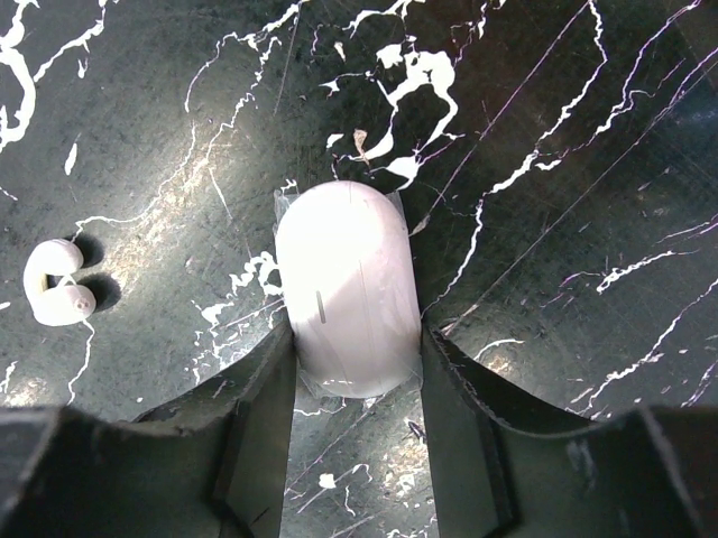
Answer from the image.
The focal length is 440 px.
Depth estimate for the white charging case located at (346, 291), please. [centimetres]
The white charging case located at (346, 291) sits about 12.9 cm away.

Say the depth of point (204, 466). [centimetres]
Looks like 6.3 cm.

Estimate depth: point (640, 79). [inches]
Looks like 5.3 in.

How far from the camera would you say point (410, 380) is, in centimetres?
I'd estimate 15.6 cm.

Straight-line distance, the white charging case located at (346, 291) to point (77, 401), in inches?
~4.4 in

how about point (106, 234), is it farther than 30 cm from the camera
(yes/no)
No.

